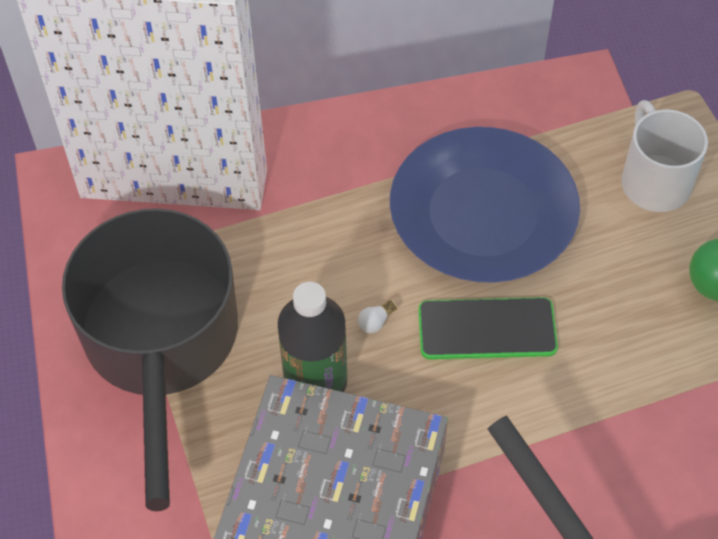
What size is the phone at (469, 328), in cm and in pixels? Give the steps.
Actual size: about 14.2 cm
Edges: (419, 330), (554, 326)
Apparent size = sqrt((554 - 419)^2 + (330 - 326)^2) = 135 px
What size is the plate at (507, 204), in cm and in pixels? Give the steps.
Actual size: about 20.8 cm
Edges: (390, 204), (579, 204)
Apparent size = 579 - 390 = 189 px
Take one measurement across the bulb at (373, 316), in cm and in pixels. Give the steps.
Actual size: about 4.6 cm
Edges: (361, 329), (391, 300)
Apparent size = sqrt((391 - 361)^2 + (329 - 300)^2) = 42 px
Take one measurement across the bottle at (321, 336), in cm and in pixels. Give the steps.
Actual size: about 6.3 cm
Edges: (279, 338), (346, 336)
Apparent size = sqrt((346 - 279)^2 + (338 - 336)^2) = 67 px
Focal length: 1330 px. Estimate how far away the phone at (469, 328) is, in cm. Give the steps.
Depth = focal length * actual size / apparent size = 1330 * 14.2 / 135 = 139.9 cm
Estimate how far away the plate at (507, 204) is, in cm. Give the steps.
Depth = focal length * actual size / apparent size = 1330 * 20.8 / 189 = 146.4 cm
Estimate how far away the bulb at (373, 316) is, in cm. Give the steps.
Depth = focal length * actual size / apparent size = 1330 * 4.6 / 42 = 145.7 cm
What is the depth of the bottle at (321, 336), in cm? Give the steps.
Depth = focal length * actual size / apparent size = 1330 * 6.3 / 67 = 125.1 cm
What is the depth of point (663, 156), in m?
1.510
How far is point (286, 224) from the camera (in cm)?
147.0
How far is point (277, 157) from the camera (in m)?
1.520
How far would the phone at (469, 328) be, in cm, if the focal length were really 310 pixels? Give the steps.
Depth = focal length * actual size / apparent size = 310 * 14.2 / 135 = 32.6 cm
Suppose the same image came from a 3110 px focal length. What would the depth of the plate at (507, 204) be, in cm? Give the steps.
Depth = focal length * actual size / apparent size = 3110 * 20.8 / 189 = 342.3 cm
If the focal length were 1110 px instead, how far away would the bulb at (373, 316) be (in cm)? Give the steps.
Depth = focal length * actual size / apparent size = 1110 * 4.6 / 42 = 121.6 cm
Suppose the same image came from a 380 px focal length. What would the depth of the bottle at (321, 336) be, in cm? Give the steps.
Depth = focal length * actual size / apparent size = 380 * 6.3 / 67 = 35.7 cm
